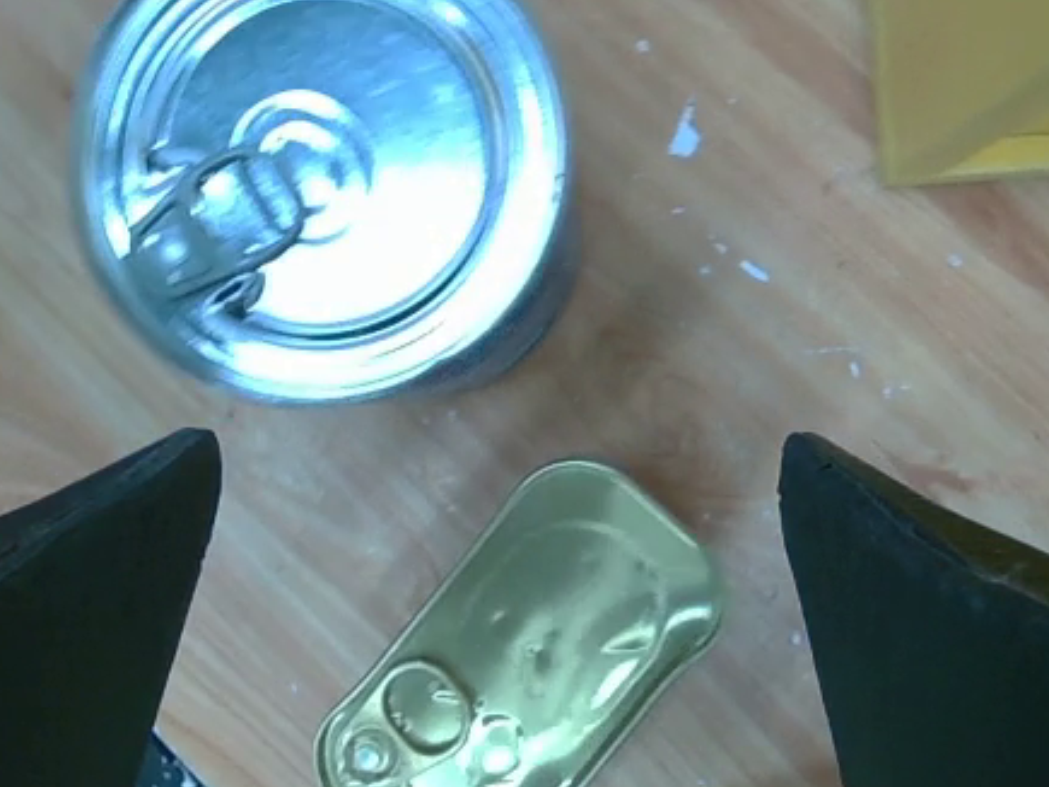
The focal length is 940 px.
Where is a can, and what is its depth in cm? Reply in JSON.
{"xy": [326, 141], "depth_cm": 15.9}
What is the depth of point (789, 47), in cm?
26.1
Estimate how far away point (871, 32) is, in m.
0.256
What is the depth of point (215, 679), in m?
0.264
